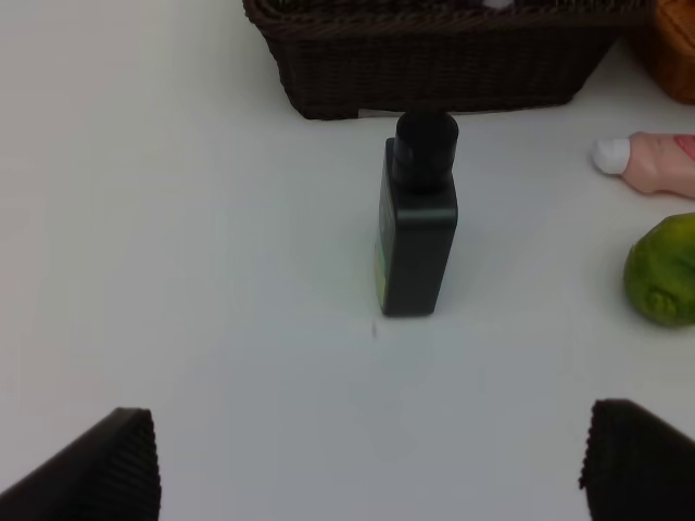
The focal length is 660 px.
Pixel [371, 169] sits twenty inches from the camera.
Straight-line distance, pixel [482, 307] to pixel [371, 169]: six inches.
Pixel [315, 113] has a depth from the camera of twenty-one inches.
Seen from the camera, pixel [125, 224] lies at a depth of eighteen inches.
